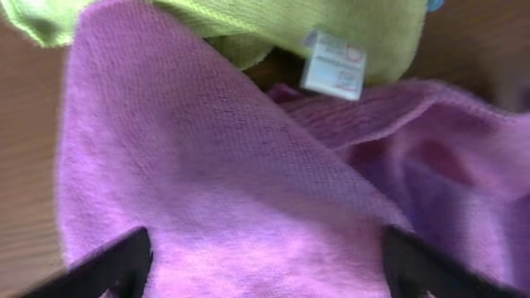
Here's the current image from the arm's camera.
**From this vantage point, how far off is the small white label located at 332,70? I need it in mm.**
Around 100mm

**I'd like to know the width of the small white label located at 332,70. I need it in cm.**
Around 2.2cm

